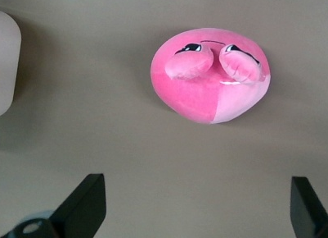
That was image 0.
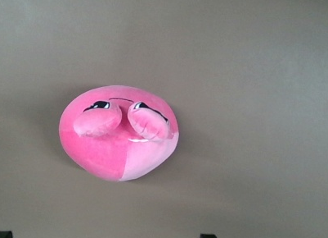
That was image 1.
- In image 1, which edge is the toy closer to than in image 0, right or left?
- left
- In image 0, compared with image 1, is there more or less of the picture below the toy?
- more
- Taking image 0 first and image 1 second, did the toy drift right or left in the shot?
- left
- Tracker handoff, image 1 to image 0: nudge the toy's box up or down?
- up
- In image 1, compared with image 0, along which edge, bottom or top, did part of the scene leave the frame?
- bottom
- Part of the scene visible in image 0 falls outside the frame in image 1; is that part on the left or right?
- left
